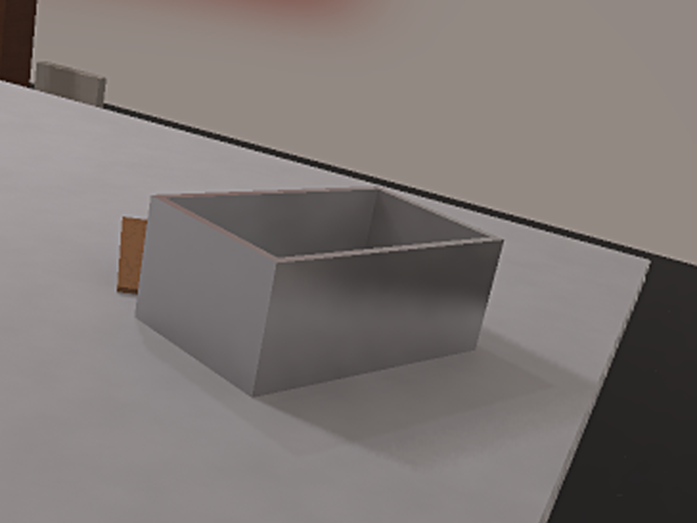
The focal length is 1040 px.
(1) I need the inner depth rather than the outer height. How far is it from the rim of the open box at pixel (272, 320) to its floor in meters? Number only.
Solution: 0.088
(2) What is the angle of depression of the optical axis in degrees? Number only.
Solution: 17
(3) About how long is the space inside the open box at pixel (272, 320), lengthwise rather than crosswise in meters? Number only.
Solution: 0.223
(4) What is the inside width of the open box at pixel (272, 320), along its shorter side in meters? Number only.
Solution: 0.126
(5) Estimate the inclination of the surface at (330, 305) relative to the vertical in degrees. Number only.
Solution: 0
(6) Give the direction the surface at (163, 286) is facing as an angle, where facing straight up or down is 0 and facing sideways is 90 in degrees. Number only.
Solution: 90
